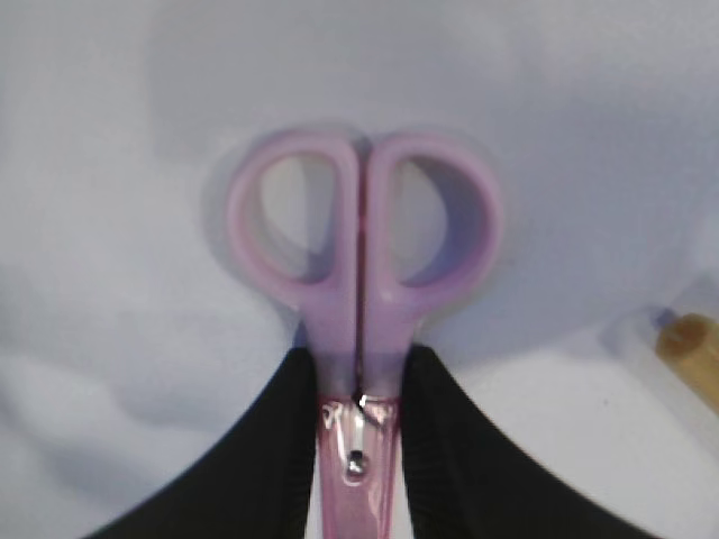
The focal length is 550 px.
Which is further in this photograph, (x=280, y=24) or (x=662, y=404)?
(x=662, y=404)

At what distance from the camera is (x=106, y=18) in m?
0.10

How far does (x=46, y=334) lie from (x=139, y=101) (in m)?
0.06

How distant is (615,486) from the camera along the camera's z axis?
127mm

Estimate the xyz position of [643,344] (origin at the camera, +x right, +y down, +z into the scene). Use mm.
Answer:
(58, 20, 115)

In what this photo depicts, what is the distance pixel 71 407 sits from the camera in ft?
0.42

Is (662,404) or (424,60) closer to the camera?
(424,60)

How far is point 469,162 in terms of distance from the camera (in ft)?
0.33

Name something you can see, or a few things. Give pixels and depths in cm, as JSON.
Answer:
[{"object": "scissors", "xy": [362, 292], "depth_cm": 11.1}]

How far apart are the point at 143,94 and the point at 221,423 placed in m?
0.07

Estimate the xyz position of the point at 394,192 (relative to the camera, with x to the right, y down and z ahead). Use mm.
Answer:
(6, -11, 107)

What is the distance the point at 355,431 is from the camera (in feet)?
0.38

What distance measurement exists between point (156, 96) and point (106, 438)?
8.1cm

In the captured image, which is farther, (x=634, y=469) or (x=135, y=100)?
(x=634, y=469)

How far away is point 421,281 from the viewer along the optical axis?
0.11 m

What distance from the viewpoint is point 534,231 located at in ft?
0.35

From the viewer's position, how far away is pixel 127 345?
0.12 m
